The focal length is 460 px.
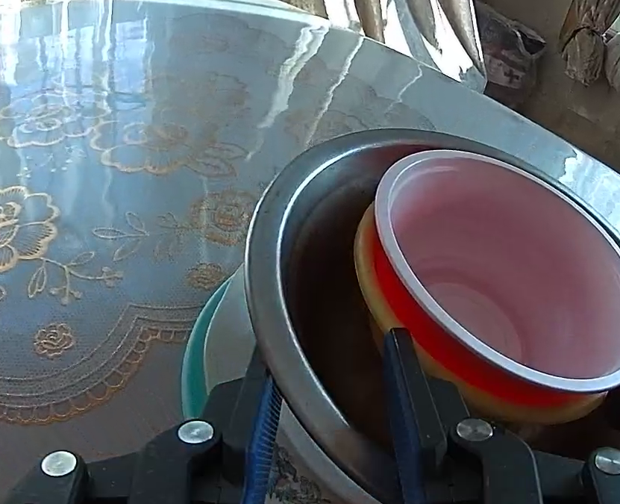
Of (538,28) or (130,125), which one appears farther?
(538,28)

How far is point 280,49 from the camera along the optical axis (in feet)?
1.927

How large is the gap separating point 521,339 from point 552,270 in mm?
34

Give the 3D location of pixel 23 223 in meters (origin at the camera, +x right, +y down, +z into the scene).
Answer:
(-0.184, -0.015, 0.254)

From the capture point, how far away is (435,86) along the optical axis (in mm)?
593

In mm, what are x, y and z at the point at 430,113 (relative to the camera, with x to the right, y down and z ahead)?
(141, -161, 509)

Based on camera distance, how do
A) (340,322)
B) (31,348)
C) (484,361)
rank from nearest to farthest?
1. (484,361)
2. (340,322)
3. (31,348)

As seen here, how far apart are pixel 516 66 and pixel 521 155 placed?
1823 mm

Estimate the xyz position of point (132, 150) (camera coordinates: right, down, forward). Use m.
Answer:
(-0.140, -0.078, 0.336)

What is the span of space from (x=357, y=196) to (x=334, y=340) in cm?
6.6

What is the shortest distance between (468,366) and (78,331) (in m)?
0.184

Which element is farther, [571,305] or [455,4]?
[455,4]

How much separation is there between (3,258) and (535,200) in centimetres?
28.8

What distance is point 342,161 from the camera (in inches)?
7.07

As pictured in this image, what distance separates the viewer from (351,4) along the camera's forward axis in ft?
3.423

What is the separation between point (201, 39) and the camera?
0.571 meters

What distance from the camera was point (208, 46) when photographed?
1.808 feet

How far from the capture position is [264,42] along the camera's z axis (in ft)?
1.960

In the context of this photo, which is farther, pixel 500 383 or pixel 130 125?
pixel 130 125

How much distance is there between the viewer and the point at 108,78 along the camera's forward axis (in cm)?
43.0

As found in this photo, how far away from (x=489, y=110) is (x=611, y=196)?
0.682ft

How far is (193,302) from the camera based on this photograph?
240mm

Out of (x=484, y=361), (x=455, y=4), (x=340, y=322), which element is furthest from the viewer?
(x=455, y=4)
